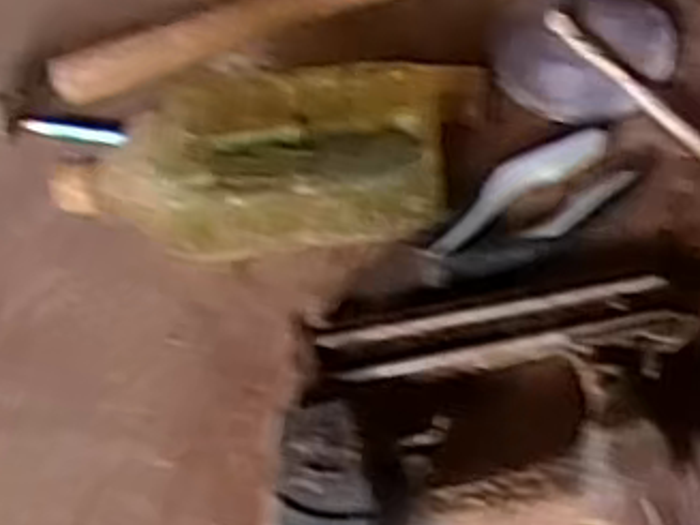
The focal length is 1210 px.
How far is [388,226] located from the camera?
27.15 inches

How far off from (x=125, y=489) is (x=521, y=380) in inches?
8.21

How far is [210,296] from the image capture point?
2.262 ft

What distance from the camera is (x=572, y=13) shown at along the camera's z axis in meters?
0.77

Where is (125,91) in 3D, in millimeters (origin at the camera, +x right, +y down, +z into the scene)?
(-135, -106, 770)

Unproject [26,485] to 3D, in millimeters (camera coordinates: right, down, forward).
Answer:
(-161, 112, 655)

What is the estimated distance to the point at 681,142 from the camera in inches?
28.09

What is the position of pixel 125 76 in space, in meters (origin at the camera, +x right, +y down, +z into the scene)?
(-0.134, -0.114, 0.764)

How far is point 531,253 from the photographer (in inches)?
26.57

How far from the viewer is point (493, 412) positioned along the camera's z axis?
619 mm

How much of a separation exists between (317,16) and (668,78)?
0.745 ft

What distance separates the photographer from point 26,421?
67.3 centimetres

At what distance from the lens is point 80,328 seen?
0.70 meters

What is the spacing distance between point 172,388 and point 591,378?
0.22m

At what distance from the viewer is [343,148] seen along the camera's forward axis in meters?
0.75
